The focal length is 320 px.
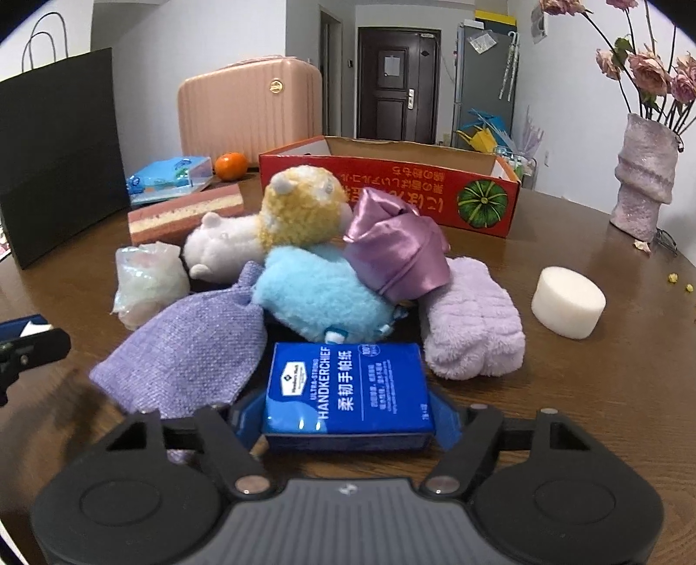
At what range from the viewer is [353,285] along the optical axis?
0.588 feet

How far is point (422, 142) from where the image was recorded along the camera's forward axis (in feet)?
13.81

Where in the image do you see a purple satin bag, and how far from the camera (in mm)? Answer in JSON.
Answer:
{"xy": [398, 252], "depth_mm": 163}

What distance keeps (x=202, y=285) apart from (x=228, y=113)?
50.6 centimetres

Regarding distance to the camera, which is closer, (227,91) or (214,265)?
(214,265)

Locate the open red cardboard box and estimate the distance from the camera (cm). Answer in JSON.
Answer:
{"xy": [391, 182], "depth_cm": 35.4}

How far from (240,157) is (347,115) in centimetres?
413.2

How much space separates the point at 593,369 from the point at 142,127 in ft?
13.93

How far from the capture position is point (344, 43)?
314.4 cm

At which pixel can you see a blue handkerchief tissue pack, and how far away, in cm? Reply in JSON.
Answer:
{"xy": [348, 389], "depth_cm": 12.9}

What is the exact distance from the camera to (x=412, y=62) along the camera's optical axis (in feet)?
11.43

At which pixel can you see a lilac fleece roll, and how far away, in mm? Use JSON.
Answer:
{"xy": [474, 321], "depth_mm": 161}

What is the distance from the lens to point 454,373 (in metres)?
0.16

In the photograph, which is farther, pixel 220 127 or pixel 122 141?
pixel 122 141

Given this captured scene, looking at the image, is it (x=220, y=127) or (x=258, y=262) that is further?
(x=220, y=127)

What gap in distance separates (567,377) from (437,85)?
4.88 meters

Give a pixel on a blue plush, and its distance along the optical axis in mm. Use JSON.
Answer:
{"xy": [317, 300], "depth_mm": 172}

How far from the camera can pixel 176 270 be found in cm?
19.8

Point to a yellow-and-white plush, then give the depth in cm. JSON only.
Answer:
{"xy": [278, 221], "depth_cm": 19.9}

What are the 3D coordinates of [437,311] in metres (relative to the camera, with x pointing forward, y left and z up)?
(0.171, -0.048, 0.001)

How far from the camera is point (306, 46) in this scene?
235.6 cm

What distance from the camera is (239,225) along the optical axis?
0.23m

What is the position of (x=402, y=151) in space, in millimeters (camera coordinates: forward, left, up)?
(526, -96, 295)
